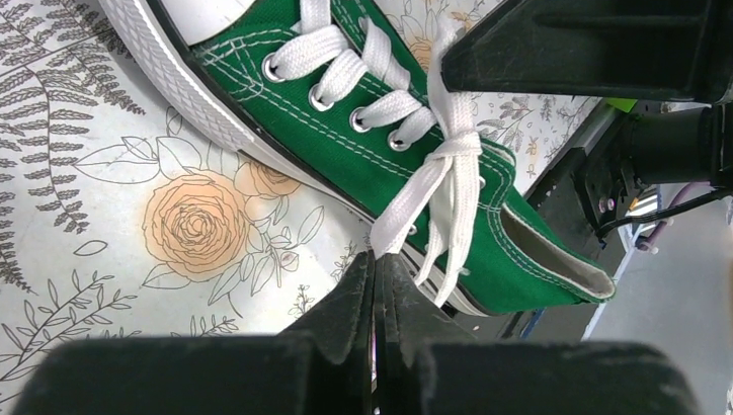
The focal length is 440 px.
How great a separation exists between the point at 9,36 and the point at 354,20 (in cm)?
11.1

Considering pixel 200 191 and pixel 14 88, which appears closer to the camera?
pixel 14 88

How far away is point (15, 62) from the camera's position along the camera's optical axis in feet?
0.451

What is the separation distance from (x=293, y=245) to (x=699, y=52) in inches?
6.39

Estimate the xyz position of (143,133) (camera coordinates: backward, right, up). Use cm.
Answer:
(-15.8, -7.9, 2.7)

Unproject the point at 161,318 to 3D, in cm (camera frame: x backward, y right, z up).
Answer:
(-16.1, -7.4, -4.0)

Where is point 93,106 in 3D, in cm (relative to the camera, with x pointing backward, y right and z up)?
(-14.9, -9.1, 3.4)

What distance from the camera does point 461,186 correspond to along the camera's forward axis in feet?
0.516

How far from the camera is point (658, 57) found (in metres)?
0.136

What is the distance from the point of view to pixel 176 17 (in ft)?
0.431

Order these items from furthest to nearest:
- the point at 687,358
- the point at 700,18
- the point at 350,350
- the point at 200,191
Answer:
the point at 687,358, the point at 200,191, the point at 700,18, the point at 350,350

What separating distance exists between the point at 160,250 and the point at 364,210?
79 mm

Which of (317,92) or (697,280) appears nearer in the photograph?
(317,92)

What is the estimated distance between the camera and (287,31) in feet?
0.458

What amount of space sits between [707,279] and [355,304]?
0.636 m

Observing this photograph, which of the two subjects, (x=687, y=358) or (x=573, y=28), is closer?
(x=573, y=28)

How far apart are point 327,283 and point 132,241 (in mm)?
83

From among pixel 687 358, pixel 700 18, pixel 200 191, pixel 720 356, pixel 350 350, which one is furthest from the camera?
pixel 720 356

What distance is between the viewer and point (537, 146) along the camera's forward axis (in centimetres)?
31.1

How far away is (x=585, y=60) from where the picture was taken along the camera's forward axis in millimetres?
142

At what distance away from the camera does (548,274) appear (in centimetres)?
20.5

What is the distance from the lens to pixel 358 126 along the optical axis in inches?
6.37

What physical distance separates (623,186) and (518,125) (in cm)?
14.5
